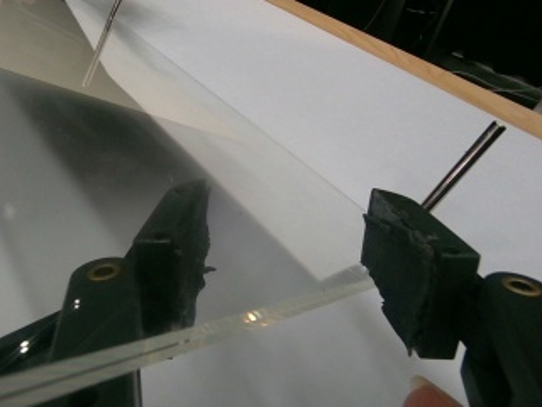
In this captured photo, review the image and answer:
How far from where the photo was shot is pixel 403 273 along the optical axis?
0.271 ft

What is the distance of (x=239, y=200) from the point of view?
196 millimetres

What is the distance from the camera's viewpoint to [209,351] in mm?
138

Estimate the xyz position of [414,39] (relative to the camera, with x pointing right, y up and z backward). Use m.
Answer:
(0.633, 0.727, -1.672)

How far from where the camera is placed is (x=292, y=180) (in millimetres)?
214

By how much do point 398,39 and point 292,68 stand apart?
156.3 cm

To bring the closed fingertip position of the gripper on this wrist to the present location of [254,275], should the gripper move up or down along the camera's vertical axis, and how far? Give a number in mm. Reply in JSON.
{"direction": "down", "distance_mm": 26}

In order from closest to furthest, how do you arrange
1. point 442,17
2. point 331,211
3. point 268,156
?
point 331,211 → point 268,156 → point 442,17

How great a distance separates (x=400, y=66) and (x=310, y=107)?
0.175 metres

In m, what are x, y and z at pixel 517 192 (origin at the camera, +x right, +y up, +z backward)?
(0.150, 0.007, -0.233)

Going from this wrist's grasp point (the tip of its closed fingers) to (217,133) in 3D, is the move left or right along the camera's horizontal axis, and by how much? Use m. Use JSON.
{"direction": "left", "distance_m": 0.036}

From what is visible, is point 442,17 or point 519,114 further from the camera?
point 442,17

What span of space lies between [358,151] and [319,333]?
0.427 feet

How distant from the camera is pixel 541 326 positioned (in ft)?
0.193

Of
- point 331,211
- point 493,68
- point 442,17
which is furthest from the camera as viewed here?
point 493,68

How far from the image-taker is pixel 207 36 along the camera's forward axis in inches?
13.46

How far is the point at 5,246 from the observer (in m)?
0.155

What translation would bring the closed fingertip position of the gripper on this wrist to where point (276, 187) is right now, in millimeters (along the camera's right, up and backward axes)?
(2, 15, -95)

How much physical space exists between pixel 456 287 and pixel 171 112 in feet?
0.710

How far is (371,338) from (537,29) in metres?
2.173

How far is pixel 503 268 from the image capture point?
188 mm

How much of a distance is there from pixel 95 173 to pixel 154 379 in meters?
0.117

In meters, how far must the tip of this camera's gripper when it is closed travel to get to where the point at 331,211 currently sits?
0.093

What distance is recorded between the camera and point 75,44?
0.299 metres

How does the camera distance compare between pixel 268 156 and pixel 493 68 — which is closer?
pixel 268 156

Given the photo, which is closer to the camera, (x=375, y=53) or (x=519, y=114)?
(x=519, y=114)

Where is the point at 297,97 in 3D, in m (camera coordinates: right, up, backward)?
(0.019, 0.080, -0.280)
